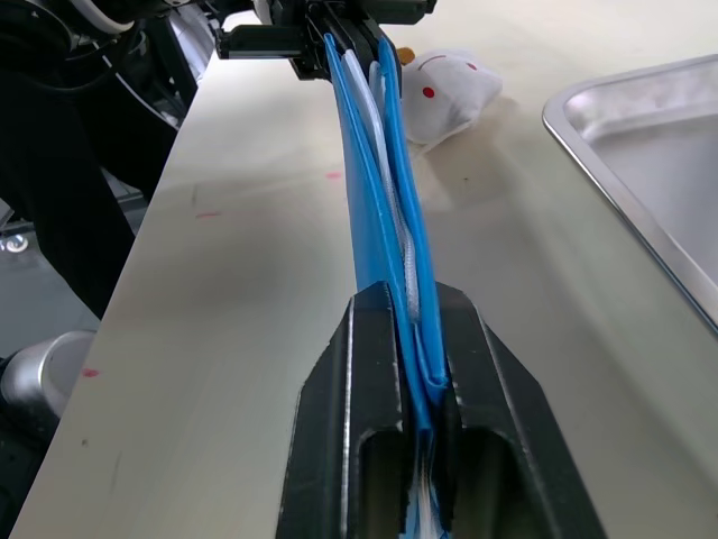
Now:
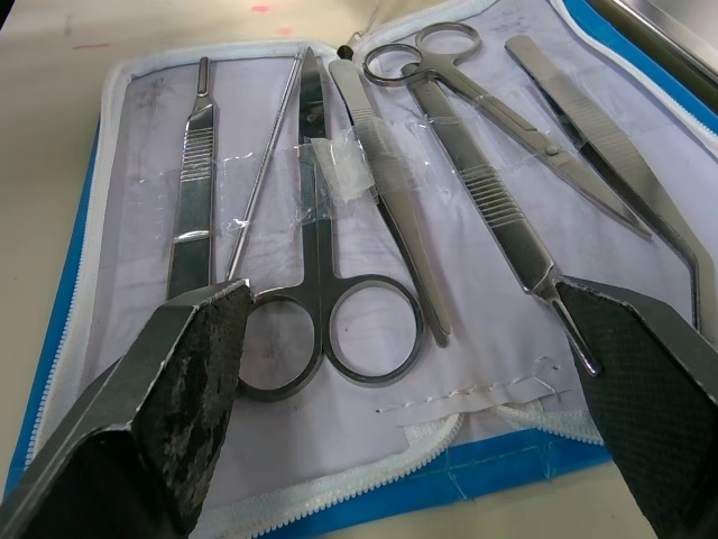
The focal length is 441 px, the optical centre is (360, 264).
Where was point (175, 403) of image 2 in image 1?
on the gripper
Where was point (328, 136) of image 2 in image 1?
hidden
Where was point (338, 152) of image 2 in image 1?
hidden
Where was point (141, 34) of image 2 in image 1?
[244, 202]
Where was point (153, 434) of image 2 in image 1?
on the gripper
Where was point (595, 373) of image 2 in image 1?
out of view
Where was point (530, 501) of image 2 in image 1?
out of view
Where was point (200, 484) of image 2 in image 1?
on the gripper
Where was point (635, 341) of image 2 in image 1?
on the gripper
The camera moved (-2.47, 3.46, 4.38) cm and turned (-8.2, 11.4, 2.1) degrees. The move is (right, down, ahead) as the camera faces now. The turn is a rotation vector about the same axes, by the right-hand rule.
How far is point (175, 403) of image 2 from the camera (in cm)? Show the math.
Match in image 1: it moves with the camera, so can't triangulate
Depth ≈ 6.2 cm
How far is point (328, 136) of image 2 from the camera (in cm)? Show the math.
Match in image 1: hidden, so can't triangulate
Depth ≈ 13.5 cm
